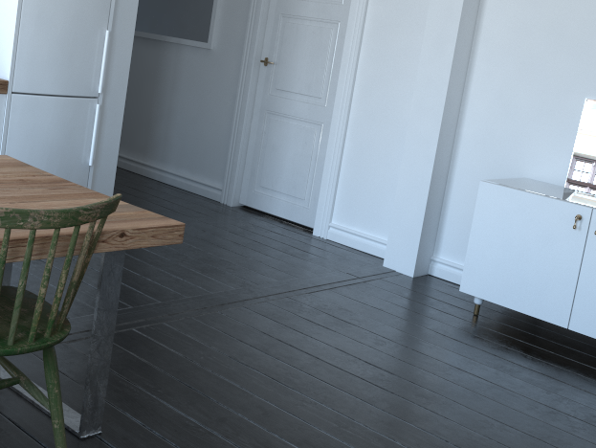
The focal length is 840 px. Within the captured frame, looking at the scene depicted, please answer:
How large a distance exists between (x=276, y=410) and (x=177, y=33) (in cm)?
430

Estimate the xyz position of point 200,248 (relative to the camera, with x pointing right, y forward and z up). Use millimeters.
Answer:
(-589, 5085, -146)

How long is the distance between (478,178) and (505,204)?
717 millimetres

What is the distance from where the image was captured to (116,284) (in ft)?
8.51

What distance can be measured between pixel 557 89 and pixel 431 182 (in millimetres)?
897

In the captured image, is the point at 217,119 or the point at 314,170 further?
the point at 217,119

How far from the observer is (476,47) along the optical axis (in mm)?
5090

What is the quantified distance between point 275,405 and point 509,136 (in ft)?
8.43

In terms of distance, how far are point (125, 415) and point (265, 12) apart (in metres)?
3.97

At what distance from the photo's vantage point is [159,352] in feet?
11.2

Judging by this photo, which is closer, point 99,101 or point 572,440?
point 572,440

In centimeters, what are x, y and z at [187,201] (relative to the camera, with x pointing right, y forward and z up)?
(-84, 633, 17)

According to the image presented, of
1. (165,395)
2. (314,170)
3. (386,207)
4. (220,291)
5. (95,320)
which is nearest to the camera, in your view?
(95,320)

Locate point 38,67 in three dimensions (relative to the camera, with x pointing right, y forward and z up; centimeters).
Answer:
(-139, 440, 84)

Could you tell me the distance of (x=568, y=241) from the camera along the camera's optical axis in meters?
4.27

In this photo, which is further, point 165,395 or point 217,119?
point 217,119

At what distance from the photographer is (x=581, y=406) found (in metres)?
3.66

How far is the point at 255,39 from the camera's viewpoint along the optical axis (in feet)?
20.2

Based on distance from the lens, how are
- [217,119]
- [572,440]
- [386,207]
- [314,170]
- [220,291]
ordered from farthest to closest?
[217,119] > [314,170] > [386,207] > [220,291] > [572,440]

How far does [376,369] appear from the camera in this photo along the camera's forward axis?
3.67 m

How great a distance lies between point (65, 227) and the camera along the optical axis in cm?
210

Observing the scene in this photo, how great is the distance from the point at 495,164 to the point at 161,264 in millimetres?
2057

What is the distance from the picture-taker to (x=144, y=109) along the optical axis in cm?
702
